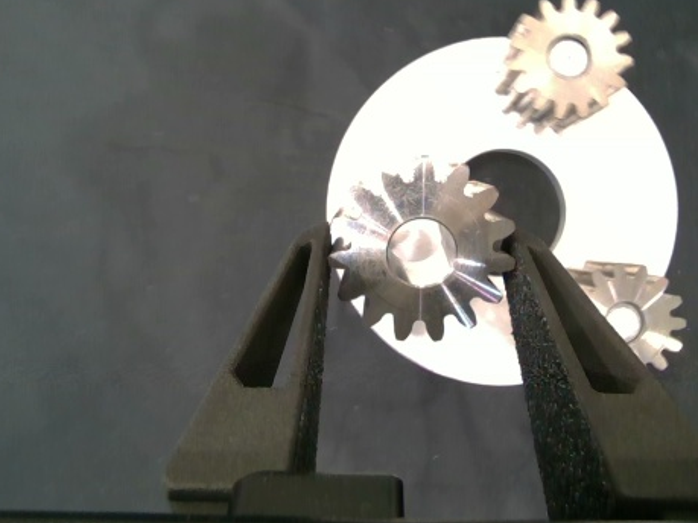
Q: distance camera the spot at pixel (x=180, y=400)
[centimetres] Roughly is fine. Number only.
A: 21
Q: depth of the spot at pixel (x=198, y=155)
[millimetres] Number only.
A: 207
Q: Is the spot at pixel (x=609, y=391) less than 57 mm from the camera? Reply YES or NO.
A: NO
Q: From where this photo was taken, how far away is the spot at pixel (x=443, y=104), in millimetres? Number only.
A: 198
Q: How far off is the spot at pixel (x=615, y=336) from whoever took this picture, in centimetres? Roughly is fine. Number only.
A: 8
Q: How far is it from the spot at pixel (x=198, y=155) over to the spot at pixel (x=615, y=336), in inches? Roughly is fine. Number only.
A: 7
